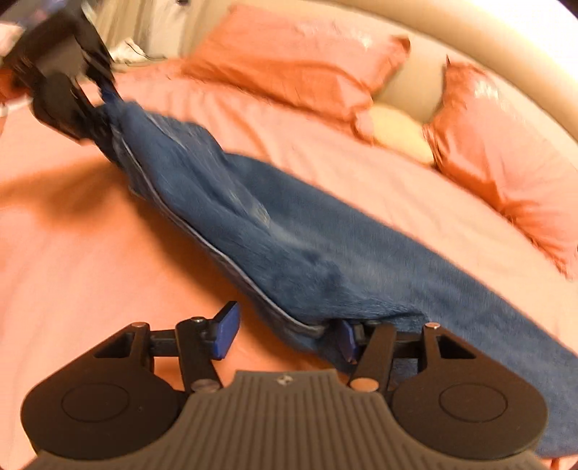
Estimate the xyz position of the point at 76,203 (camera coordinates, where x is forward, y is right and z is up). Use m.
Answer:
(0.235, -0.236, 0.046)

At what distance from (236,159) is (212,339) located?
0.290 m

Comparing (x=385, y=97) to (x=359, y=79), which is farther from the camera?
(x=385, y=97)

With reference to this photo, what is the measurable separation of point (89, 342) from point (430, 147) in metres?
0.772

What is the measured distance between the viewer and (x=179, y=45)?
3.807 ft

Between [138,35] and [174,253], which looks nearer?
[174,253]

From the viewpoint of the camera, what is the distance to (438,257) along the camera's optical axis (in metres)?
0.296

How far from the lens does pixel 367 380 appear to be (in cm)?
6.0

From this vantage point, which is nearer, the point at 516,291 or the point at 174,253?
the point at 174,253

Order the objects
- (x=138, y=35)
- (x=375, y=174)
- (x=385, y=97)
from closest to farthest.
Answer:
(x=375, y=174) < (x=385, y=97) < (x=138, y=35)

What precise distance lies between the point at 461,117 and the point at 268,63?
0.568 metres

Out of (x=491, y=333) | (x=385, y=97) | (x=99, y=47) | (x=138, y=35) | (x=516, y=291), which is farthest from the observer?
(x=138, y=35)

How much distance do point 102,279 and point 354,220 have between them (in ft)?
0.873

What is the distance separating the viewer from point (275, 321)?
139mm

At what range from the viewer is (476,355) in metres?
0.061

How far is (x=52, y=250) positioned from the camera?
0.623ft

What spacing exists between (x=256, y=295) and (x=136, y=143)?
0.494 feet

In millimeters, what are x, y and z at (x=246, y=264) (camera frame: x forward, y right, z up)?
(145, -21, -10)

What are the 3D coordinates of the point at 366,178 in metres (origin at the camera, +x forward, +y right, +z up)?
(0.440, 0.135, 0.112)

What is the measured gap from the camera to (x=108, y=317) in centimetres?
16.6

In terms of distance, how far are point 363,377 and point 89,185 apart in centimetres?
34.1

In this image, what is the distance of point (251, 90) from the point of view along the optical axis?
0.706 metres

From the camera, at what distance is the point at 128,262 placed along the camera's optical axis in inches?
8.03
